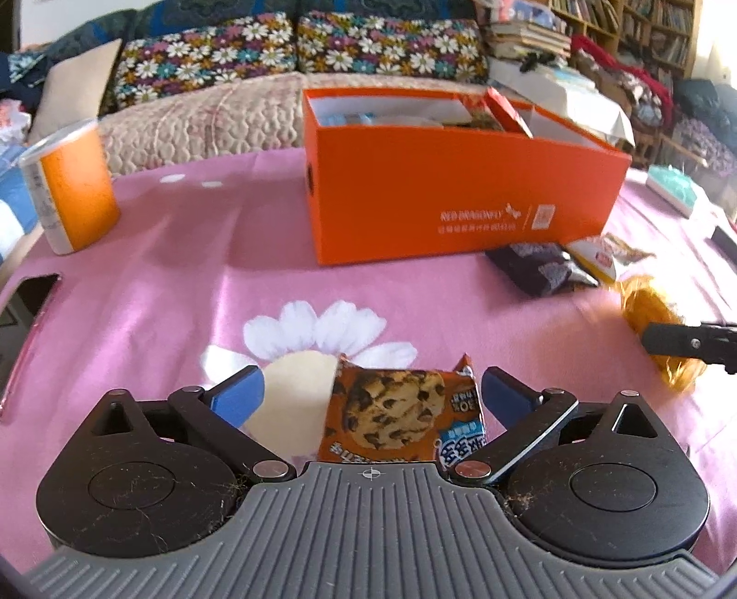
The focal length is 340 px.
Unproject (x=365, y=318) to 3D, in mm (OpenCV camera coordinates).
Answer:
(-6, 18, 213)

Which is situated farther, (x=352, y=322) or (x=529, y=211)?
(x=529, y=211)

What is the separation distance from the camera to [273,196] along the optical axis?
0.324 m

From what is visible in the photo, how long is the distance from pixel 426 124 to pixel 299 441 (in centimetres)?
33.4

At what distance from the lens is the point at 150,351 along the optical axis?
0.584 feet

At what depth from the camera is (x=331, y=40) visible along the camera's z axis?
3.326 ft

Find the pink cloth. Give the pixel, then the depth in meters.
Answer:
(184, 285), 0.223 meters

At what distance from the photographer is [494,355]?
0.196 meters

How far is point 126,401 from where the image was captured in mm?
74

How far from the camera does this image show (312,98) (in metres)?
0.305

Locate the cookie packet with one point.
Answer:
(401, 417)

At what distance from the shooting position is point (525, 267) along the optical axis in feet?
0.784

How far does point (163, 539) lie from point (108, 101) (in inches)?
56.54

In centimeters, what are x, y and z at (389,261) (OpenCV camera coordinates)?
(1.0, -2.1, 25.8)

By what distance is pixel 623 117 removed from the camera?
876 millimetres

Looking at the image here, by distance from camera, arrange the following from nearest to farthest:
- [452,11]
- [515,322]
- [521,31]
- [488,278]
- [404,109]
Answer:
[515,322], [488,278], [404,109], [521,31], [452,11]

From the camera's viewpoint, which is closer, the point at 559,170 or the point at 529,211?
the point at 559,170

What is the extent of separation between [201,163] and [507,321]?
414 millimetres

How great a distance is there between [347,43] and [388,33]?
178mm
